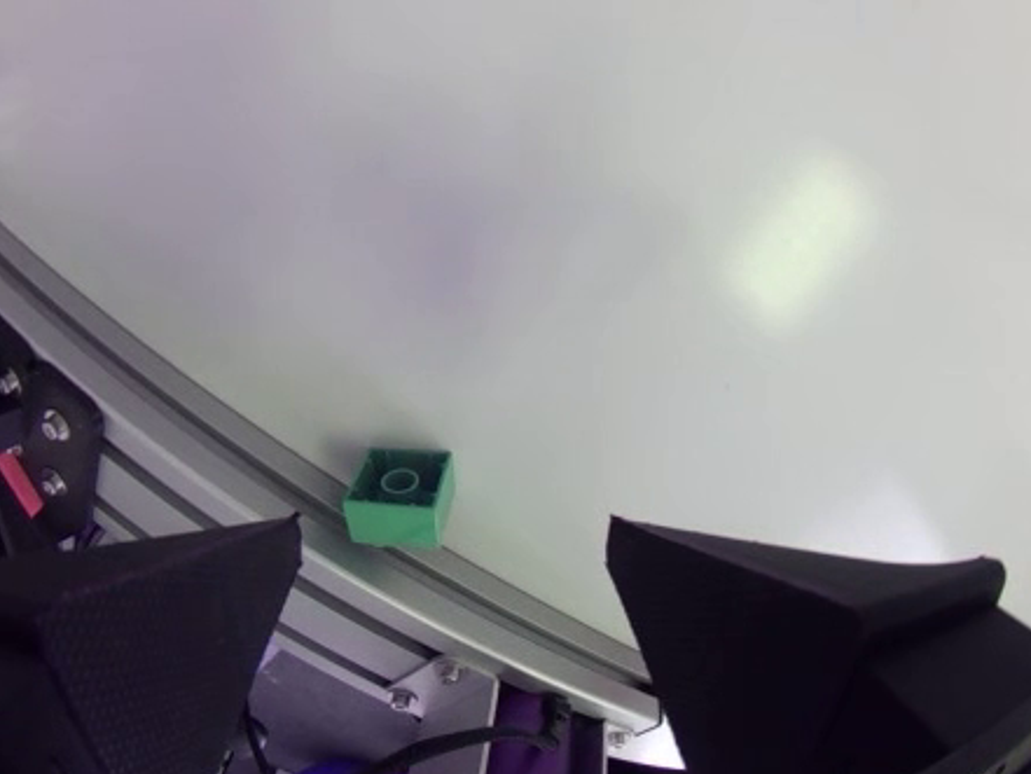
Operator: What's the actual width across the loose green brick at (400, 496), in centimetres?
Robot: Approximately 3.5 centimetres.
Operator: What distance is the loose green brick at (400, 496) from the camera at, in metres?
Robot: Approximately 0.175 metres.
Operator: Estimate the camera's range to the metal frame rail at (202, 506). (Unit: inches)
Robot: Approximately 6.7 inches.
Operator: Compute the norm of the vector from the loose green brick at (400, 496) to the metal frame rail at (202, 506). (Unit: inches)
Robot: Approximately 2.9 inches.
